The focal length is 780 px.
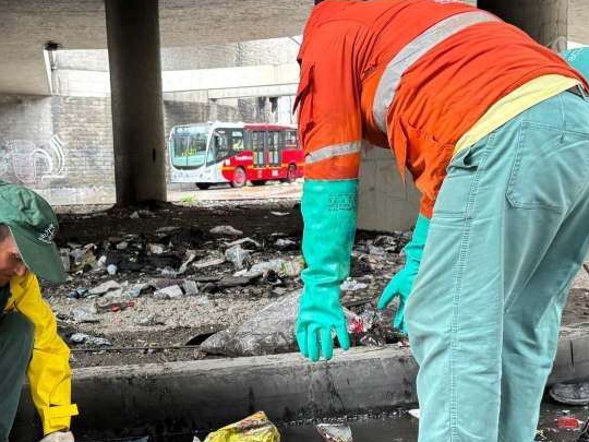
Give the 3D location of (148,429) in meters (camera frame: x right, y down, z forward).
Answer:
(-0.63, 0.90, 3.28)

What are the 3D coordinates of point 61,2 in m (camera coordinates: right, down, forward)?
(-4.82, -4.50, 15.99)

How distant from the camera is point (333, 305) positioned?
2401 millimetres

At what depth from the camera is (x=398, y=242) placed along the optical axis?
763 cm

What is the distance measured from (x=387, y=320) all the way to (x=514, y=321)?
6.21 ft

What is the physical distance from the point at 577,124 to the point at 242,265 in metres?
4.36

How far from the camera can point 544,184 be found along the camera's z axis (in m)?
2.16

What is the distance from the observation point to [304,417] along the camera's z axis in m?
3.49

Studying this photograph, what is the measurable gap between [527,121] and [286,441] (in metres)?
1.72

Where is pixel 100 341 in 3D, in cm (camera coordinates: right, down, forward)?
(-104, 65, 410)

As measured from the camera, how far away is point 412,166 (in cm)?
240

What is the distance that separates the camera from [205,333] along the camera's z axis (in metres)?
4.24

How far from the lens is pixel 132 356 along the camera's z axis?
12.4 ft

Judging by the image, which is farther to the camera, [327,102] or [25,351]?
[25,351]

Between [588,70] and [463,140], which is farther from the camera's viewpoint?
[588,70]

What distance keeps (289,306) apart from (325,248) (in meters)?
1.84

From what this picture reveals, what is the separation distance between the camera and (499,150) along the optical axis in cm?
212

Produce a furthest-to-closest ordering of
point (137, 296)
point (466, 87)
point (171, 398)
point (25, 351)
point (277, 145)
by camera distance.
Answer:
point (277, 145) > point (137, 296) > point (171, 398) > point (25, 351) > point (466, 87)

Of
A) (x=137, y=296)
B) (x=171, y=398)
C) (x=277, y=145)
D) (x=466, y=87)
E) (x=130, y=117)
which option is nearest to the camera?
(x=466, y=87)

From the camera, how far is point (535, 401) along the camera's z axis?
2.47 metres

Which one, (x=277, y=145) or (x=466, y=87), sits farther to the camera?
(x=277, y=145)

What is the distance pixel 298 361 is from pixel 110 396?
85 centimetres

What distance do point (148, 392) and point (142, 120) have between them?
12.9 metres
